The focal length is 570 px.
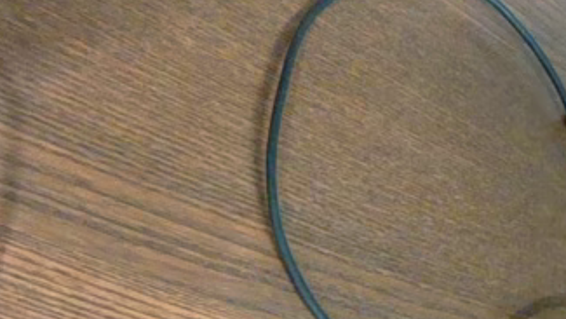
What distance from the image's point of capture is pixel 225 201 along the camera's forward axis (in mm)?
213

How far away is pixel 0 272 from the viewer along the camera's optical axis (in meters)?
0.180

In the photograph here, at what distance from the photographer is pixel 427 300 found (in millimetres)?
236

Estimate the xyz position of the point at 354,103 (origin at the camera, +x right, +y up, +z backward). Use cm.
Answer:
(3.1, 2.4, -24.7)

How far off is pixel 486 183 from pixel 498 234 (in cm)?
2.5

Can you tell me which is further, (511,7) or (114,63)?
(511,7)

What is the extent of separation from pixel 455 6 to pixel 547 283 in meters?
0.144

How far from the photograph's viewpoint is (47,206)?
19.0 centimetres

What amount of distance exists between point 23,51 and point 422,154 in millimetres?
164

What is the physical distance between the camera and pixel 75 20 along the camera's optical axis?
209 millimetres

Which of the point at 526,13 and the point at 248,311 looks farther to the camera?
the point at 526,13

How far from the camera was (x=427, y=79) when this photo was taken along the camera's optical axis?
10.45 inches

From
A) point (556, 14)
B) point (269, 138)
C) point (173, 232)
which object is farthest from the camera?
point (556, 14)

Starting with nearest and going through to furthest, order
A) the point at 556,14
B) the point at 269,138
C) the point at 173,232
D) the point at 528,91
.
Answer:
the point at 173,232 → the point at 269,138 → the point at 528,91 → the point at 556,14

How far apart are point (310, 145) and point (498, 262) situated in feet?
0.349

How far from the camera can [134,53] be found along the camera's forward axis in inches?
8.45

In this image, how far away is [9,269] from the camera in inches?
7.11

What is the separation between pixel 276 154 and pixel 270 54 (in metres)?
0.042

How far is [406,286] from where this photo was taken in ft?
0.768

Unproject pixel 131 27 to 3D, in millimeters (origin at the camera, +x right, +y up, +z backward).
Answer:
(-56, 48, -217)

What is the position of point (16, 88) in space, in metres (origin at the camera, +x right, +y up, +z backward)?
(-0.089, 0.024, -0.196)

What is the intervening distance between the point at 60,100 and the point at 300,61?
0.095m

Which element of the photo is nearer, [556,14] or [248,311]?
[248,311]
